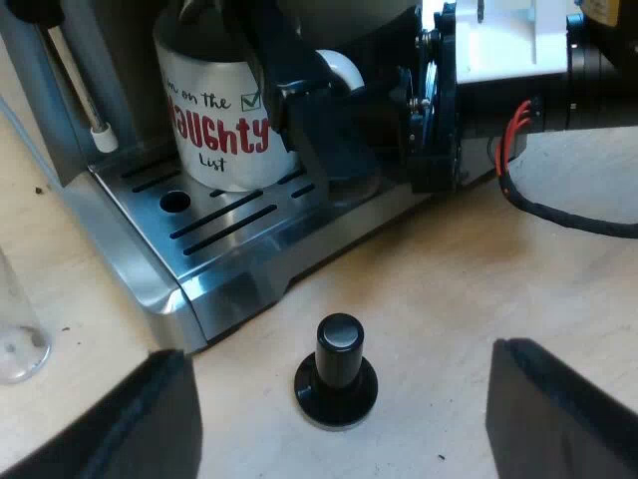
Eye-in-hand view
Prompt: Tell me which of the mug and the table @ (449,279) is more distant from the lens.
Response: the table

Prompt: Tell me the distance from the viewpoint to the slotted tray. A rough figure will do.
Response: It's 14 inches away.

Prompt: Could a parallel gripper set to 3.4 inches close around the tamper? Write 1 for yes and 0 for no.
Response: 1

